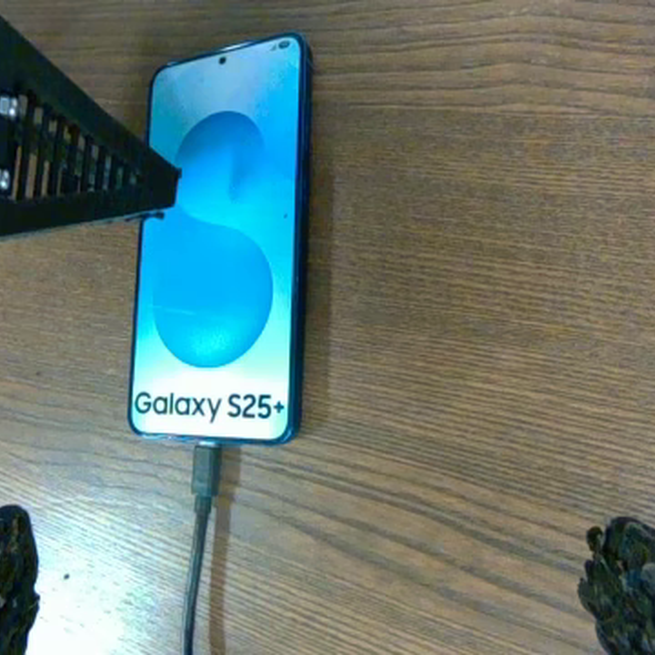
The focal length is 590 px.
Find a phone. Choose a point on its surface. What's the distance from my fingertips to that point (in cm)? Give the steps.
Where the fingertips would meet: pixel (321, 542), depth ≈ 9.5 cm
Phone: pixel (215, 370), depth ≈ 22.5 cm
Forward = object depth − fingertip depth = 22.5 − 9.5 = 13.0 cm
Right of the fingertips ≈ -4.0 cm
Down from the fingertips ≈ -1.8 cm
Total distance = √(forward² + right² + down²) = √(13.0² + (-4.0)² + (-1.8)²) = 13.7 cm
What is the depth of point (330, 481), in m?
0.211
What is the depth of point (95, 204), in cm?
19.5
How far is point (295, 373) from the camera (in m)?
0.214
